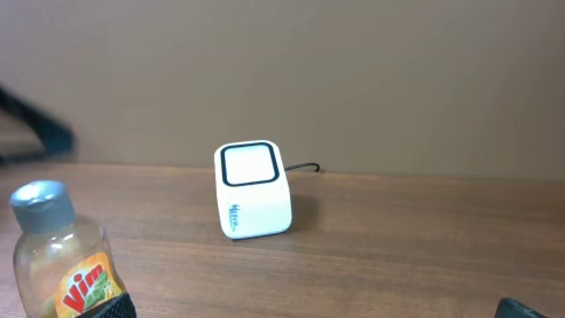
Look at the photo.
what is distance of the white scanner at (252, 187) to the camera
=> Somewhere near 46.8 cm.
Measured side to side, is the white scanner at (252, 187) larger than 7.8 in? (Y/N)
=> N
